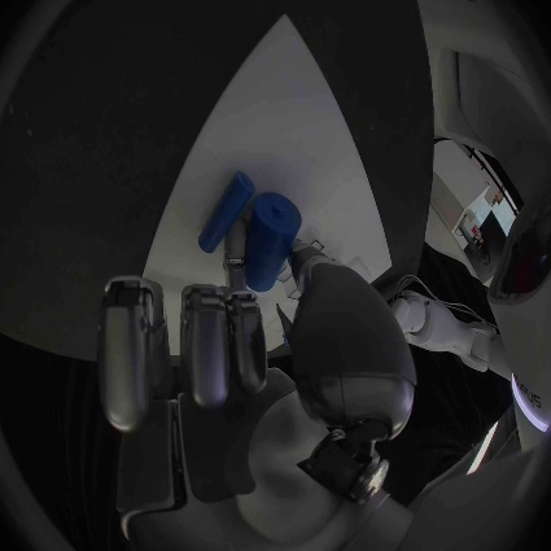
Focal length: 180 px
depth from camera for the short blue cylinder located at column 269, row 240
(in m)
0.112
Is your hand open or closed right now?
My hand is partly closed, with a finger and the thumb around the thicker blue cylinder.
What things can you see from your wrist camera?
I can see two blue cylinders on a pale surface, my dark metallic fingers and thumb, and part of a white robot body.
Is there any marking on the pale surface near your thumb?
Yes, there are dark outlined shapes drawn on the pale surface near my thumb.
